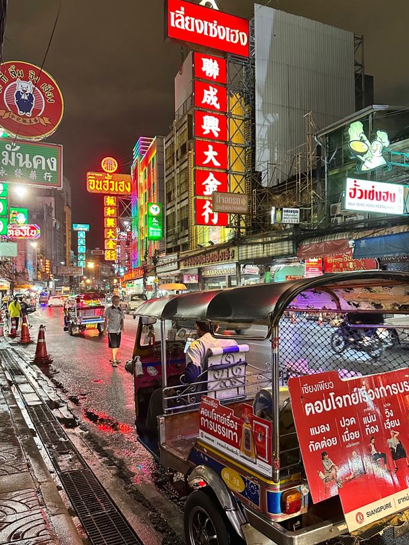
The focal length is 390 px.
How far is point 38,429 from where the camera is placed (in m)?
6.83

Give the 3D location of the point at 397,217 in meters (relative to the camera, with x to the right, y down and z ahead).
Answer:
(7.88, -2.23, 15.87)

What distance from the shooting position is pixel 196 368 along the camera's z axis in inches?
184

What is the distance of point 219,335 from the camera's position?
3.59m

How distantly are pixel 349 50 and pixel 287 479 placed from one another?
35293 millimetres

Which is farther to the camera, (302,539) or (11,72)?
(11,72)

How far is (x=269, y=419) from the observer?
10.1ft

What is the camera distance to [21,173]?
11.4 metres

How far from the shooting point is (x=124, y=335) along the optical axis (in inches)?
809

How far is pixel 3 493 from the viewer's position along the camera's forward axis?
4283mm

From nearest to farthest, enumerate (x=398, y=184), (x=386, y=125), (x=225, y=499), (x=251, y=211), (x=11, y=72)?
(x=225, y=499) → (x=11, y=72) → (x=398, y=184) → (x=386, y=125) → (x=251, y=211)

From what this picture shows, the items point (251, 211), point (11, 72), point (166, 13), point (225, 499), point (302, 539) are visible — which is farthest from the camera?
point (251, 211)

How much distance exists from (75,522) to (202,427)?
1.89 meters

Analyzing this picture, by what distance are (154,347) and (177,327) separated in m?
0.51

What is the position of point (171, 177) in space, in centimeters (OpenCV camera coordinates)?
(-432, -1267, 5277)

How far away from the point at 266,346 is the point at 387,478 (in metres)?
11.5

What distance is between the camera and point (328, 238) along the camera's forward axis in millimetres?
19469

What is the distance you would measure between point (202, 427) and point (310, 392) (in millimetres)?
1231

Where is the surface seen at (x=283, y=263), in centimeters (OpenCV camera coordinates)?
(466, -55, 2308)

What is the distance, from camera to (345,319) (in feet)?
15.2

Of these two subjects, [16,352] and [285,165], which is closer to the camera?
[16,352]

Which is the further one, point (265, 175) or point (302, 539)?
point (265, 175)

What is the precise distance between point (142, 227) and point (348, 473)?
67.1 meters
